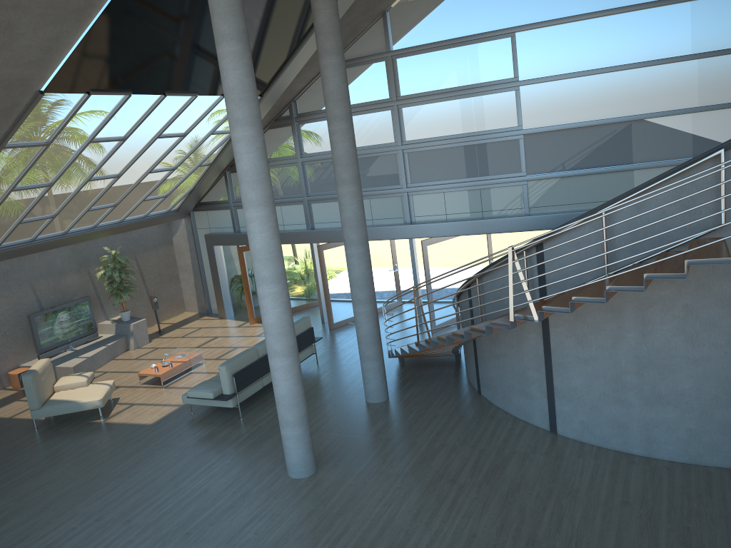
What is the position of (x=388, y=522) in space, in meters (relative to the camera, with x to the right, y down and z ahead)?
(0.25, 2.69, 6.85)

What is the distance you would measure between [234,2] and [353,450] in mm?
5755

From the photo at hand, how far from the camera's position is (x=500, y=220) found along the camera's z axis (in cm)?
1234

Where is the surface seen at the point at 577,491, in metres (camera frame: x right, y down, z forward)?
(2.34, 2.39, 6.96)

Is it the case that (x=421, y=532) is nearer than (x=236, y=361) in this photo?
Yes

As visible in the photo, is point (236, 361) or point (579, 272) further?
point (236, 361)

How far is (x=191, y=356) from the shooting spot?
1278 cm

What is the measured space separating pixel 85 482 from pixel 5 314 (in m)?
6.33

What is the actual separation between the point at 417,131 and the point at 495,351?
5591 millimetres

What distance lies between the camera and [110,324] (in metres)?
15.3

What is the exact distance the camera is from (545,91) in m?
11.8

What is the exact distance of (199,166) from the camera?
561 inches

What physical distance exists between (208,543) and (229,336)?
8385 millimetres

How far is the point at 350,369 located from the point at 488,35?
675cm

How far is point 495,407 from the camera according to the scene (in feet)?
30.5

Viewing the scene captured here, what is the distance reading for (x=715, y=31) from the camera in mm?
10768

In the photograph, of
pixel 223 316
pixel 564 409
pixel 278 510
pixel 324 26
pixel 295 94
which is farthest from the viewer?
pixel 223 316

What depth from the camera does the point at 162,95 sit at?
10309mm

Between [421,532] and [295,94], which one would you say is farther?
[295,94]

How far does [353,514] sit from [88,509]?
3.45 m

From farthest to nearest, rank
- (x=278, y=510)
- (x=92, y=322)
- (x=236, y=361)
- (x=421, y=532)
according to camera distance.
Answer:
(x=92, y=322)
(x=236, y=361)
(x=278, y=510)
(x=421, y=532)

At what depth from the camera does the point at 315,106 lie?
45.3 ft

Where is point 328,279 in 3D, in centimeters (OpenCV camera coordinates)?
(-83, 12, 1427)
